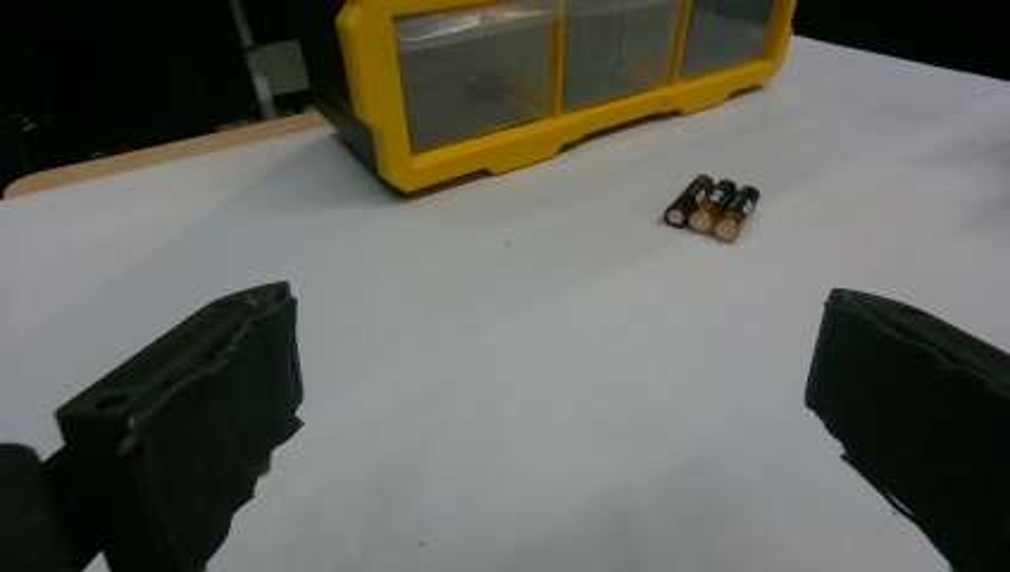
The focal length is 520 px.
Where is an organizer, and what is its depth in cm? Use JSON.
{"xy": [465, 84], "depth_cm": 32.0}
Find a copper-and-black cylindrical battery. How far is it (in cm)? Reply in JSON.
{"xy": [696, 194], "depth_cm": 30.7}
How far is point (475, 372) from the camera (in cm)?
21.9
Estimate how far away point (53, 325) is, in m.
0.24
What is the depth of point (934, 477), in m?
0.07
